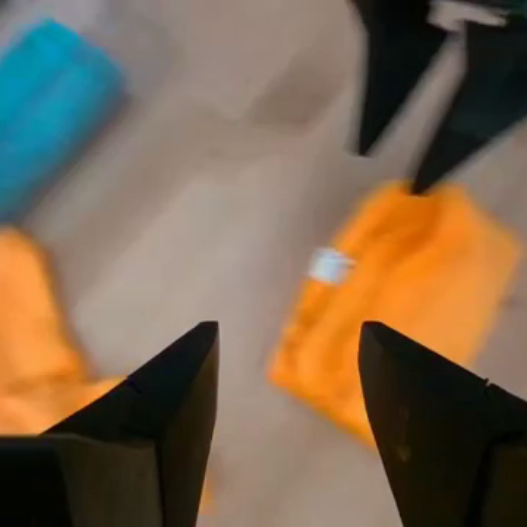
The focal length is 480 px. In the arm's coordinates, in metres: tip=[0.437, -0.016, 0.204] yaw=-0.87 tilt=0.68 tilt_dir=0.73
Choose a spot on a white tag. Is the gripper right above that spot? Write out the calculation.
White tag: at (331, 264)
Spot straight below the gripper: (271, 402)
Offset right in the picture ≈ 0.038 m
Offset up in the picture ≈ 0.083 m
Picture right, in the arm's axes = (cos(yaw), sin(yaw)) = (cos(-0.87), sin(-0.87)) = (0.645, -0.764)
Picture up, in the arm's axes = (-sin(yaw), cos(yaw)) = (0.764, 0.645)
Move = offset right × picture right + offset up × picture up = 0.038 × (0.645, -0.764) + 0.083 × (0.764, 0.645) = (0.088, 0.025) m
Goal = tip + move = (0.437, -0.016) + (0.088, 0.025) = (0.525, 0.009) m
Length of the move = √(0.088² + 0.025²) = 0.091 m
Lined up (within 0.02 m)? 0.091 ≥ 0.02, so no
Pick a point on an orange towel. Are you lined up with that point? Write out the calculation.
Orange towel: at (415, 271)
Spot straight below the gripper: (271, 402)
Offset right in the picture ≈ 0.088 m
Offset up in the picture ≈ 0.075 m
Picture right, in the arm's axes = (cos(yaw), sin(yaw)) = (cos(-0.87), sin(-0.87)) = (0.645, -0.764)
Picture up, in the arm's axes = (-sin(yaw), cos(yaw)) = (0.764, 0.645)
Move = offset right × picture right + offset up × picture up = 0.088 × (0.645, -0.764) + 0.075 × (0.764, 0.645) = (0.114, -0.019) m
Goal = tip + move = (0.437, -0.016) + (0.114, -0.019) = (0.551, -0.035) m
Length of the move = √(0.114² + (-0.019)²) = 0.116 m
Lined up (within 0.02 m)? 0.116 ≥ 0.02, so no
